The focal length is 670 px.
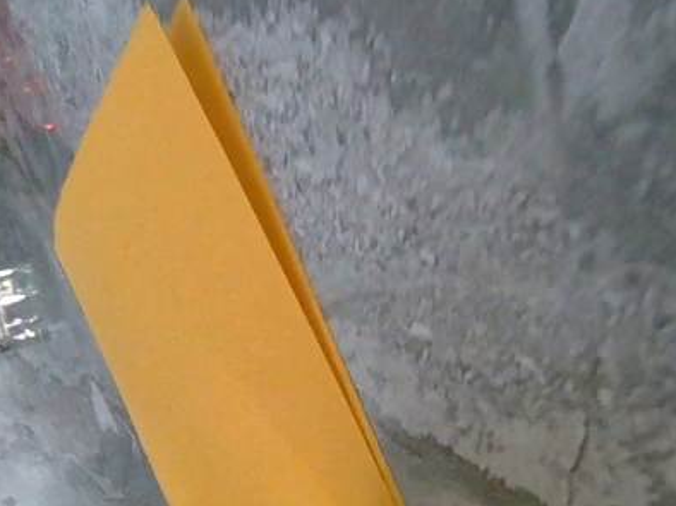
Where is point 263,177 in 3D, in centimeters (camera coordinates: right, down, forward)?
(-1.1, -1.0, 9.7)

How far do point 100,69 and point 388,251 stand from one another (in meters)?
0.088

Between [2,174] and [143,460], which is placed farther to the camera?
[2,174]

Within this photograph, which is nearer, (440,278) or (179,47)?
(440,278)

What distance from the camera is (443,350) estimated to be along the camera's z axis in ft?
0.243

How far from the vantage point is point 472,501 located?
0.248 feet

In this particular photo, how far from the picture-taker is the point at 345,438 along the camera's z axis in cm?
9.4

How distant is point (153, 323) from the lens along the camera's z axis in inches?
5.68

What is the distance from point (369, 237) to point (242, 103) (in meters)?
0.030

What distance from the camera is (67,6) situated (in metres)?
0.144

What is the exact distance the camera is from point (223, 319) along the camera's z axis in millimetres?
116

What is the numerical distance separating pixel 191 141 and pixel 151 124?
0.014 meters

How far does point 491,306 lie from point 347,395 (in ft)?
0.106

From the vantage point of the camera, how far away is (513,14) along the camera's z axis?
58mm

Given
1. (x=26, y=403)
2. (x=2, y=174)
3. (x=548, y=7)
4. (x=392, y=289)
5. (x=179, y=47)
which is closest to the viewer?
(x=548, y=7)

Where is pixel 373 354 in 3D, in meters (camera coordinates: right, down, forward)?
(0.005, 0.013, 0.085)

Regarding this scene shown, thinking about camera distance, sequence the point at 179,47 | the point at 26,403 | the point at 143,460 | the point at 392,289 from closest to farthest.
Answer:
1. the point at 392,289
2. the point at 179,47
3. the point at 143,460
4. the point at 26,403

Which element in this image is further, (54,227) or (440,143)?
(54,227)

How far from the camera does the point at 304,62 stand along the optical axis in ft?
0.273

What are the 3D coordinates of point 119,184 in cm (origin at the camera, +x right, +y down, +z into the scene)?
(-4.4, -1.4, 13.8)

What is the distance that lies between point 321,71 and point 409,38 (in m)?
0.015

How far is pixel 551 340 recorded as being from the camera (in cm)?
6.2

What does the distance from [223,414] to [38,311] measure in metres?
0.150
